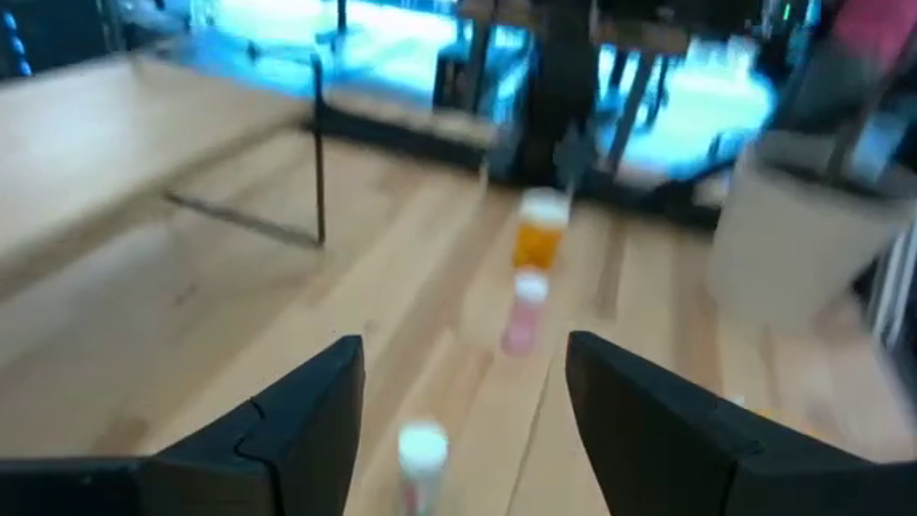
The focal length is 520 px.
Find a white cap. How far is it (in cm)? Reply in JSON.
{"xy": [420, 436], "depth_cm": 27.6}
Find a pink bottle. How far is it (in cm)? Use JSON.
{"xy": [531, 280], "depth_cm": 39.7}
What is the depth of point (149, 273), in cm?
45.6
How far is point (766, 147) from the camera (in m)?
0.477
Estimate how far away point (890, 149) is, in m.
0.505
